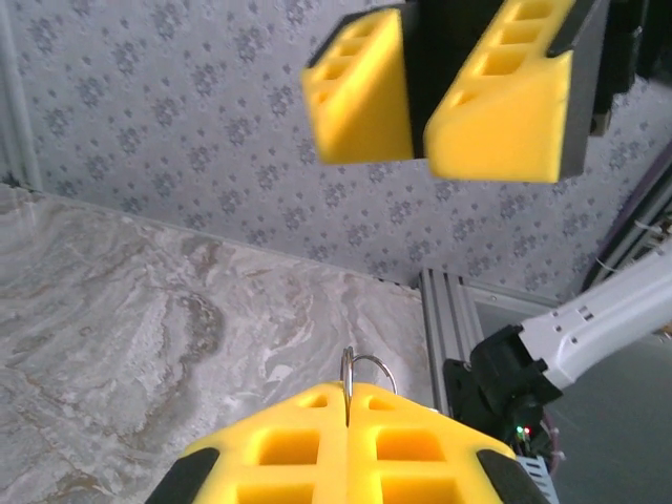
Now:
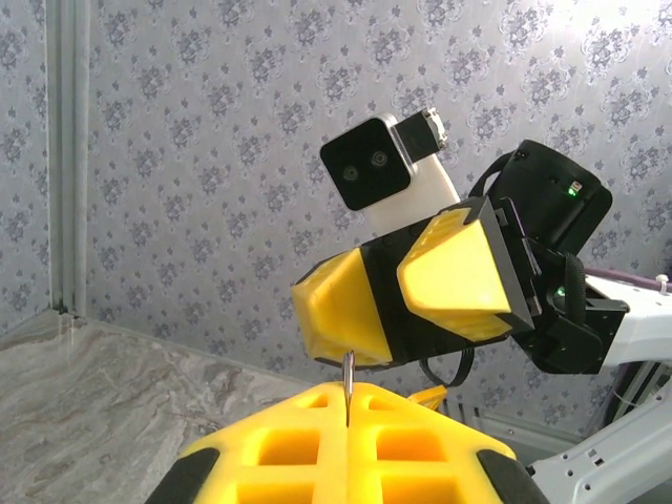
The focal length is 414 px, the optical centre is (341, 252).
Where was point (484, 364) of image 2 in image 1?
[472, 234]
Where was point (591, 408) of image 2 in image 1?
[571, 275]
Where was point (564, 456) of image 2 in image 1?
[554, 313]
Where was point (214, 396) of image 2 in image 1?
[195, 269]
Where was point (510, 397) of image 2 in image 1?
[495, 266]
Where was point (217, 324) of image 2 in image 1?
[192, 197]
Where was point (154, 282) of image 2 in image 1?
[115, 151]
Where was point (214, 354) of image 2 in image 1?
[191, 228]
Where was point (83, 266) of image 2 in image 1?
[28, 132]
